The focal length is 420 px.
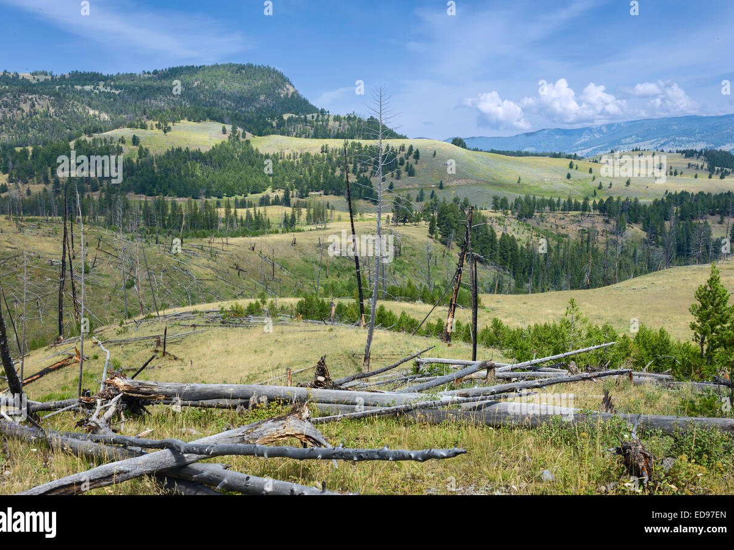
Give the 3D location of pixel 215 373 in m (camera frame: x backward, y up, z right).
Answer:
(-26.82, -6.33, -9.76)

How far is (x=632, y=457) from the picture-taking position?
16.5 ft

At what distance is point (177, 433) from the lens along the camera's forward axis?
7051 mm

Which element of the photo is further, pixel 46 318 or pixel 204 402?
pixel 46 318

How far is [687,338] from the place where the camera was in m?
41.6

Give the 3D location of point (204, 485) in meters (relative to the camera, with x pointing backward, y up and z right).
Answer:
(-4.63, -2.34, -1.80)

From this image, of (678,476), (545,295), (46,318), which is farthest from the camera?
(545,295)

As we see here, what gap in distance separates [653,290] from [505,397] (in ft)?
259

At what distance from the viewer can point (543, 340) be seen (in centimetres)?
2180

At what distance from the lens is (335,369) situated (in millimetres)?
24957

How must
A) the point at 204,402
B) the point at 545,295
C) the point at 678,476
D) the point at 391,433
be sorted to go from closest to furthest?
the point at 678,476
the point at 391,433
the point at 204,402
the point at 545,295

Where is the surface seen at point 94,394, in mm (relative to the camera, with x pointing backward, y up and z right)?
(-8422, -2417, -5525)

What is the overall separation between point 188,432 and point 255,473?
259 centimetres

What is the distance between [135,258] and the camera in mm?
73926

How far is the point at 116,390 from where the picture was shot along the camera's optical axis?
7.93 metres

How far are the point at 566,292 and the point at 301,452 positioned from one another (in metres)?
83.6

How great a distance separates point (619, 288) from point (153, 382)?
286 feet

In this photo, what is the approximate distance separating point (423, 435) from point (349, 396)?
1770 mm

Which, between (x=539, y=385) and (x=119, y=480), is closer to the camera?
(x=119, y=480)

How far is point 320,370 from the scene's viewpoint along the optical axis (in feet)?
37.0

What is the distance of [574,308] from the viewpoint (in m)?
19.4

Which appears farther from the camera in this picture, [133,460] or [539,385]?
[539,385]
